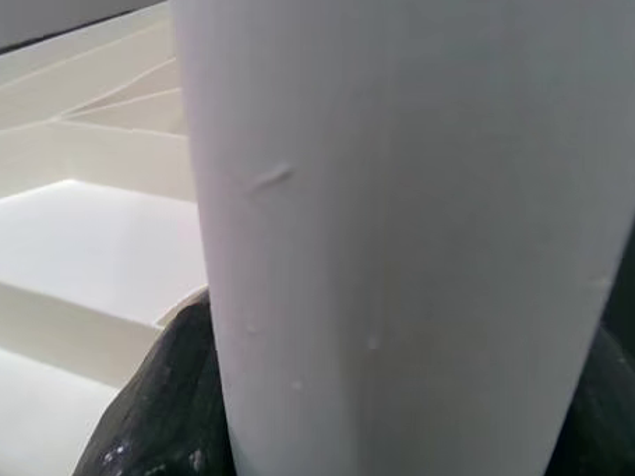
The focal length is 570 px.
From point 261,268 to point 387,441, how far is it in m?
0.020

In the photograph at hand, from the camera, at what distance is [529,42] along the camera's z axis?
4.4cm

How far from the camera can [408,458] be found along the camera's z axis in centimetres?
5.4

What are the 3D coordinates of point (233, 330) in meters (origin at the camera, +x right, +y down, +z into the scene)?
(-0.008, 0.009, 0.057)

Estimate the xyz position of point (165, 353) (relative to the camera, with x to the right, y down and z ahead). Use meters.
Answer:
(-0.018, 0.014, 0.067)

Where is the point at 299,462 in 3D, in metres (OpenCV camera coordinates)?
(-0.002, 0.023, 0.057)

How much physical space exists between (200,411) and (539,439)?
35mm

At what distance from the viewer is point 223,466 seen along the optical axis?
0.061 meters

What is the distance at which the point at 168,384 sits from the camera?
0.205 ft

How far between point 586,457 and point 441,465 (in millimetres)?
15

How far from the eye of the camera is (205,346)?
0.066m

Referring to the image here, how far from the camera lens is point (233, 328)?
0.057 meters

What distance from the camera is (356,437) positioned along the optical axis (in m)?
0.054

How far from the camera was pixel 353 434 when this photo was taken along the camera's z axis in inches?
2.11

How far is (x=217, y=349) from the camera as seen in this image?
62 millimetres
